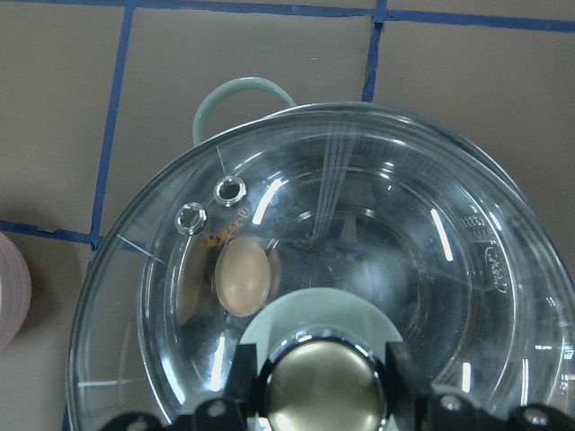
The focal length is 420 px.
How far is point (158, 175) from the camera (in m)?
0.228
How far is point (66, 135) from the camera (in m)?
0.412
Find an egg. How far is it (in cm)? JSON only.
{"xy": [243, 277], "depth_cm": 29.3}
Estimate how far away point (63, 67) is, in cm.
41.7
